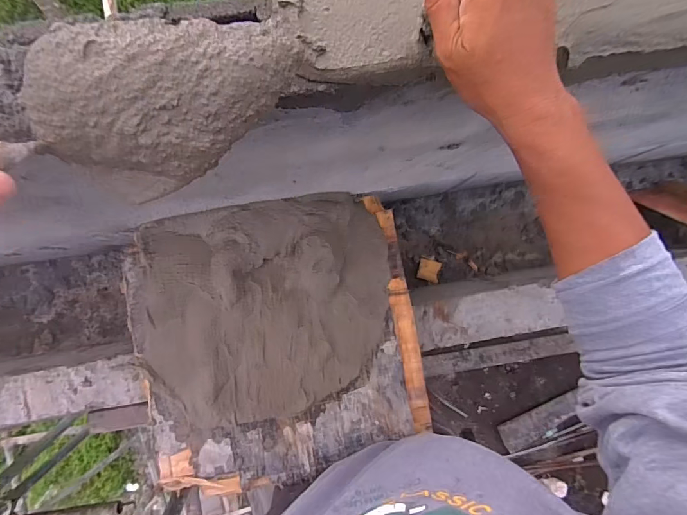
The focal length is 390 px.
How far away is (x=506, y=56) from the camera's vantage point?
26.4 centimetres

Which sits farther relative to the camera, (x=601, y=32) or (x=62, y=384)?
(x=62, y=384)

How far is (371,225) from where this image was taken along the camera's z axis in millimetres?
747

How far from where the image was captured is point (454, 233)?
103.7cm

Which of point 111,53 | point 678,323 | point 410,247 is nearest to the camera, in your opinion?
point 111,53

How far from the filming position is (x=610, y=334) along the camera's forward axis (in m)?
0.294

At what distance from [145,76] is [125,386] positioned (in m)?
0.621

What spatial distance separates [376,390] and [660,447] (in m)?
0.489

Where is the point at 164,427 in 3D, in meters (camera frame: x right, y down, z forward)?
(-0.311, 0.296, 0.677)

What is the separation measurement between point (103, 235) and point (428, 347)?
67.4 centimetres

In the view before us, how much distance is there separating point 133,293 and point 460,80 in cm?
65.1

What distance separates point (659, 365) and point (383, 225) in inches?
20.14

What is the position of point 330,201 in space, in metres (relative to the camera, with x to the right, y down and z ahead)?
(-0.024, -0.104, 0.731)

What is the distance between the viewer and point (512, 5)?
0.823ft

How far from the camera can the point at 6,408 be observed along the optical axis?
679 millimetres

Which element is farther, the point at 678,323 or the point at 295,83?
the point at 295,83

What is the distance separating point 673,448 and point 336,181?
0.507 m

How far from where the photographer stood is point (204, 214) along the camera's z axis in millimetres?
696

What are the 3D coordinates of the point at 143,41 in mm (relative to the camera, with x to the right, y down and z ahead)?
(-122, -132, 238)

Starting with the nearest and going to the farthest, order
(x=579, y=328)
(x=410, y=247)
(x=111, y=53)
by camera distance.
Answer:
(x=111, y=53) < (x=579, y=328) < (x=410, y=247)

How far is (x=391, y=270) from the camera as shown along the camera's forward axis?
0.734 metres

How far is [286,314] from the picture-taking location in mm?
706

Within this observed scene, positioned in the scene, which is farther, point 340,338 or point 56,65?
point 340,338
